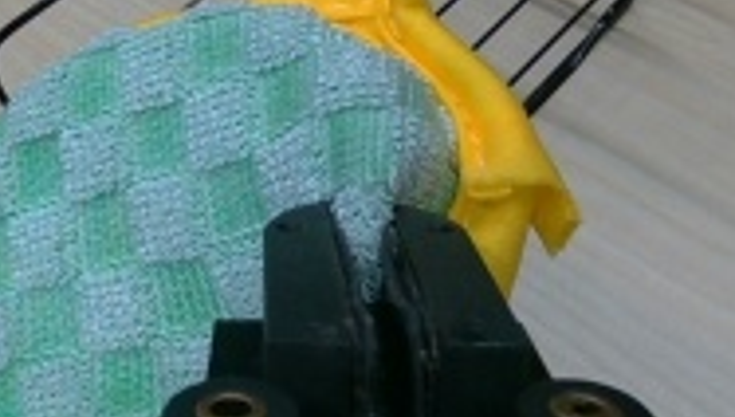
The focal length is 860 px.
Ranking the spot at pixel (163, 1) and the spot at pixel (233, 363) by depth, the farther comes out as the spot at pixel (163, 1).
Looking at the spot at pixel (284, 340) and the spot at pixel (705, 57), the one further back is the spot at pixel (705, 57).
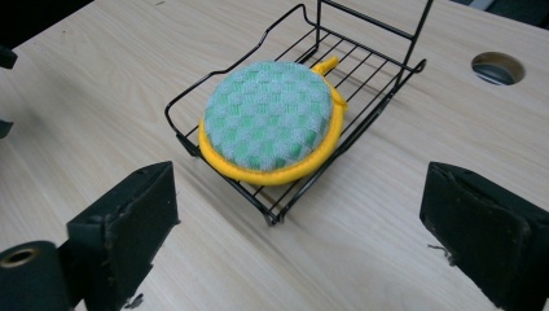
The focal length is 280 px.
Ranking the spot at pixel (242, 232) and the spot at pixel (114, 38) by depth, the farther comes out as the spot at pixel (114, 38).
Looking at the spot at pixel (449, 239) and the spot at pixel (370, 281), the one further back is the spot at pixel (370, 281).
